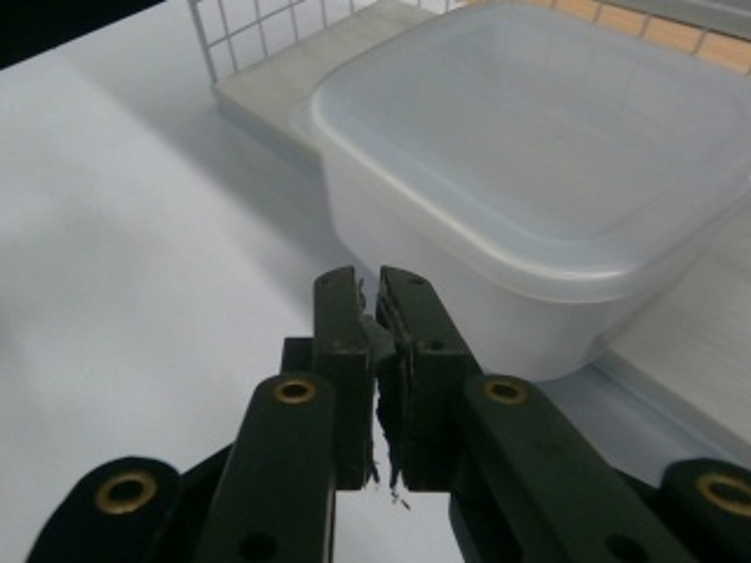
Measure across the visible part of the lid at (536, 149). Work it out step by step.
Real size ≈ 12.6 cm
Edge pixels: (332, 74), (720, 217)
Size in the image = √((720 - 332)² + (217 - 74)²) = 414 px
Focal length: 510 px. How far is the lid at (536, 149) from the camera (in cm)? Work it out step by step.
Depth = focal length · real size / size in the image = 510 · 12.6 / 414 = 15.5 cm
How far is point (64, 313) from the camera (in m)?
0.231
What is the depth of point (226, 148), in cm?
29.4
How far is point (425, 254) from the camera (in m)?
0.170
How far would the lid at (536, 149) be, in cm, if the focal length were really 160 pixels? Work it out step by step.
Depth = focal length · real size / size in the image = 160 · 12.6 / 414 = 4.9 cm
